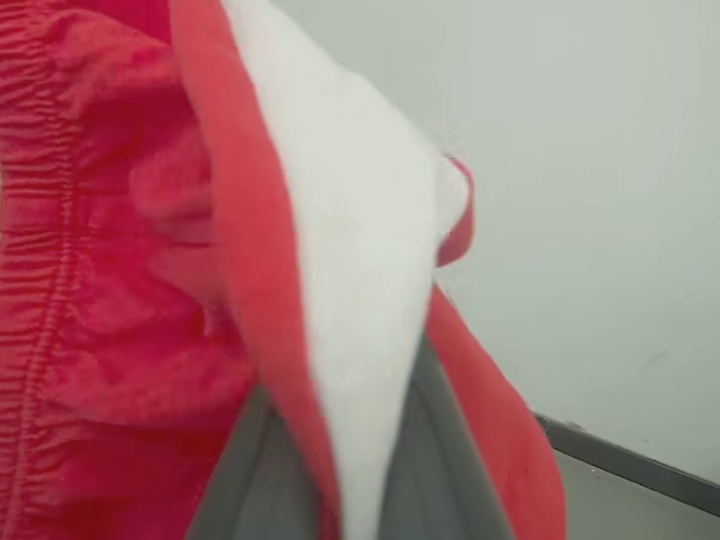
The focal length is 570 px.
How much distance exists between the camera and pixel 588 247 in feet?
2.38

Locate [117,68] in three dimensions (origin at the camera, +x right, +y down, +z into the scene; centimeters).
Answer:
(-6.0, -5.0, 13.9)

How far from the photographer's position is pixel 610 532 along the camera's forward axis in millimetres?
752

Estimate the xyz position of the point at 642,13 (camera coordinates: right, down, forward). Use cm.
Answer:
(29.1, -26.5, 61.3)

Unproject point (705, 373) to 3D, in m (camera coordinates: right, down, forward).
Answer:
(0.411, 0.124, 0.704)

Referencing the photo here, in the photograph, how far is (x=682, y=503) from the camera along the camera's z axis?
2.555 ft

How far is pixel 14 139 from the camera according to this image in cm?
13.9

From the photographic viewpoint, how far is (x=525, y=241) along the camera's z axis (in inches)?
30.11

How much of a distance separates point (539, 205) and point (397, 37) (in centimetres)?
28.9

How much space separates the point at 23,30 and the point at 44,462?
0.348 feet

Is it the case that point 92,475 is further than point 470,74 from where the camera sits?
No

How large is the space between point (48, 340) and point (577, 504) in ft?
2.65

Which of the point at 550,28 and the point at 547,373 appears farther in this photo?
the point at 547,373

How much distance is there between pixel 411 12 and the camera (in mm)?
749

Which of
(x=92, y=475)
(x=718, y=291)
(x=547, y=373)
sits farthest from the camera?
(x=547, y=373)

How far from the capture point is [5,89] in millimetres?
137

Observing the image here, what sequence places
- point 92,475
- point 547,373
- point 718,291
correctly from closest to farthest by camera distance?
point 92,475
point 718,291
point 547,373

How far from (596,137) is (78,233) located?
2.134 feet

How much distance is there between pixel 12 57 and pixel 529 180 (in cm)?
67.2

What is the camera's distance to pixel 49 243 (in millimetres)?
140

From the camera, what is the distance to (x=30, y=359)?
129 mm

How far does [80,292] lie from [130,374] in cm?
2.5
